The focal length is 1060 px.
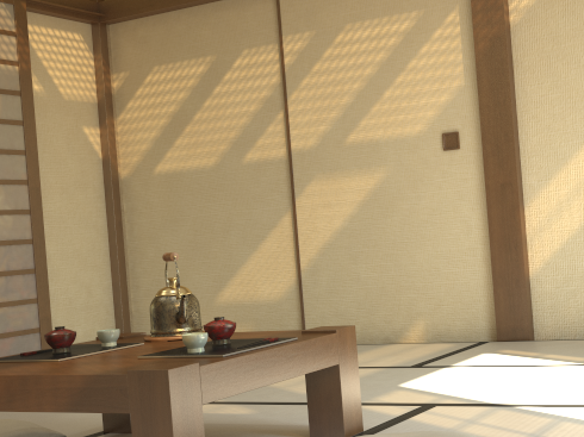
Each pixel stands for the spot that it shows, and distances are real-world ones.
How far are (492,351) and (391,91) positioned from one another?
5.66 feet

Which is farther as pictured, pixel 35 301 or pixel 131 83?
pixel 131 83

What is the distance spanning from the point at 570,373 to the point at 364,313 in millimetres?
2094

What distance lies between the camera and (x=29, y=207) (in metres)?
6.48

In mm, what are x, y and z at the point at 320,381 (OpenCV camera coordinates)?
(90, 525, 3380)

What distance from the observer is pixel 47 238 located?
265 inches

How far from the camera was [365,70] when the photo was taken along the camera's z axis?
248 inches

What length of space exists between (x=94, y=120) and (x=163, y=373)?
483 centimetres

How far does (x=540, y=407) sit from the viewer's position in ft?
11.8

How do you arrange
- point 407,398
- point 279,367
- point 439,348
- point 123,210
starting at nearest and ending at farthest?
point 279,367
point 407,398
point 439,348
point 123,210

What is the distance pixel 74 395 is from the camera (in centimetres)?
275

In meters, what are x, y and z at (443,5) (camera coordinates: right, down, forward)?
(0.87, -1.21, 6.03)

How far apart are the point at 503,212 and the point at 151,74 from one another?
8.75 ft

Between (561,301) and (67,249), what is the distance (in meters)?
3.16

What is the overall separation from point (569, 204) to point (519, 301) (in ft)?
1.96

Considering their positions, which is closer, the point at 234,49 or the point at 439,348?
the point at 439,348

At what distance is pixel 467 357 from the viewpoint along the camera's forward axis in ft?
17.0

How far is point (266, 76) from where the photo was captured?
667 centimetres

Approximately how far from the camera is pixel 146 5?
7.02 m

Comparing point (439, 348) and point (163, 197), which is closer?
point (439, 348)

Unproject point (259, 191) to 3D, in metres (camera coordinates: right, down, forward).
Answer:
(-0.21, -0.17, 6.72)

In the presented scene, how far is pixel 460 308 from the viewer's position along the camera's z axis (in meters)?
6.01

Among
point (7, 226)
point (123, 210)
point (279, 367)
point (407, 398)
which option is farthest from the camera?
point (123, 210)
